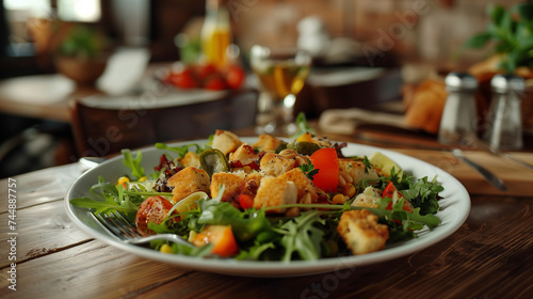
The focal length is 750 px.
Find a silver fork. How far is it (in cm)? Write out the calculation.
Location: (131, 231)
Edges: (91, 214), (194, 246)
Size in pixels = √((194 - 91)² + (246 - 214)²) = 108 px
Real size ≈ 8.3 cm
Distance from the camera = focal length · real size / size in pixels = 750 · 8.3 / 108 = 57.6 cm
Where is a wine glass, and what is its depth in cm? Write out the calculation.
Location: (278, 85)
Edges: (276, 134), (281, 48)
Size in pixels = √((281 - 276)² + (134 - 48)²) = 86 px
Real size ≈ 10.5 cm
Distance from the camera = focal length · real size / size in pixels = 750 · 10.5 / 86 = 91.6 cm
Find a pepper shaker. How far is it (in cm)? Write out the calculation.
Location: (505, 113)
Edges: (502, 148), (507, 75)
Size in pixels = √((507 - 502)² + (148 - 75)²) = 73 px
Real size ≈ 8.1 cm
Distance from the camera = focal length · real size / size in pixels = 750 · 8.1 / 73 = 83.2 cm
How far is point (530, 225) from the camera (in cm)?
61.4
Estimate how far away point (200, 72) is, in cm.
122.8
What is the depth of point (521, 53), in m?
0.872
